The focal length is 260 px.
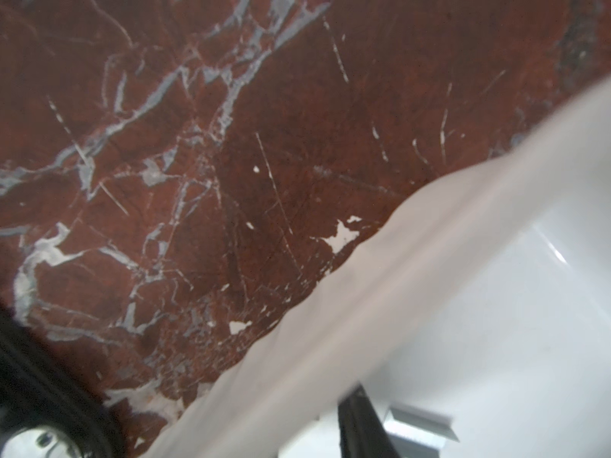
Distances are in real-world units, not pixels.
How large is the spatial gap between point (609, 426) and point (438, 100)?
13.3 centimetres

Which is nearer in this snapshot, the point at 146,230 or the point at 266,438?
the point at 266,438

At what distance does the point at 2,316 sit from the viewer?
9.5 centimetres

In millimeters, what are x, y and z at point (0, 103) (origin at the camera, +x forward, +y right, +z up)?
(89, -104, 40)

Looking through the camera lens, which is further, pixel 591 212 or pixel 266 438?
pixel 591 212

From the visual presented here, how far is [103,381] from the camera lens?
10.0cm

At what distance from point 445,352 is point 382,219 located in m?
0.051

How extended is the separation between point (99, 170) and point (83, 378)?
0.075 metres

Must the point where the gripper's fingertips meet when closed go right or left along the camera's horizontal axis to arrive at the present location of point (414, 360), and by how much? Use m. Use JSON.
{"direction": "right", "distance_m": 0.041}

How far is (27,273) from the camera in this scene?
95 millimetres

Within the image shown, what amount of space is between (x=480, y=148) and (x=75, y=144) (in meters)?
0.141

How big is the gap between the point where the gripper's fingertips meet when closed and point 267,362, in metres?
0.015

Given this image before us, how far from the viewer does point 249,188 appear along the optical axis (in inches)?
3.63

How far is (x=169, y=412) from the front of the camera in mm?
102

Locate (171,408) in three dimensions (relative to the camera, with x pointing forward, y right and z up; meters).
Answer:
(0.102, -0.053, -0.066)

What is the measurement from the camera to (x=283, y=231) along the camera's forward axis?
0.308ft

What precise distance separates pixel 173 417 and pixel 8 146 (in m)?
0.109

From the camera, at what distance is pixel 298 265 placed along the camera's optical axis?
95 millimetres

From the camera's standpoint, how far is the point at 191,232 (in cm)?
9.4

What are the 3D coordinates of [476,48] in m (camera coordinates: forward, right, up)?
(0.087, 0.058, 0.057)

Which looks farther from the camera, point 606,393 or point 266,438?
point 606,393

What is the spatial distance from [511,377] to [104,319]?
15.4 centimetres

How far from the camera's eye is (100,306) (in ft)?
0.318

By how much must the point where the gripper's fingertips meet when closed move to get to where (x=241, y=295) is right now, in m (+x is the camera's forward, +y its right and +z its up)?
(0.003, -0.023, 0.028)

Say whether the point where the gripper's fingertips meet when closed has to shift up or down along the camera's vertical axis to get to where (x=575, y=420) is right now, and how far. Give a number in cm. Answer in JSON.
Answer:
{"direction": "down", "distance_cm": 1.7}
